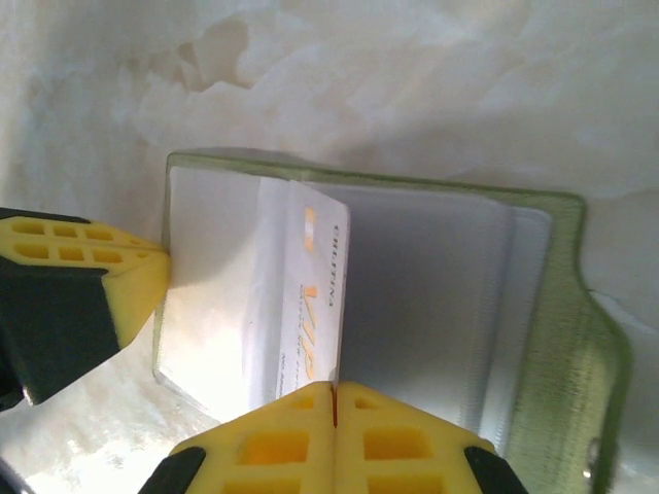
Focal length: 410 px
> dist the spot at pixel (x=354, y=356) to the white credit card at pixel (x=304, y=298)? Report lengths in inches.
Close to 1.1 inches.
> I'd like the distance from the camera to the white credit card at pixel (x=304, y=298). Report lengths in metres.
Depth: 0.125 metres.
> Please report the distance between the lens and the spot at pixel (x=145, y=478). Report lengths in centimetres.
Looks like 20.6 centimetres.
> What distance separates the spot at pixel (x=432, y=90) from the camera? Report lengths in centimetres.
The camera is 11.8 centimetres from the spot at pixel (x=432, y=90).
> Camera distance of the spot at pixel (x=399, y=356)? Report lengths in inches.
5.0 inches from the camera.
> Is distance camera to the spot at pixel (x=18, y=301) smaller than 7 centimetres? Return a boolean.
False
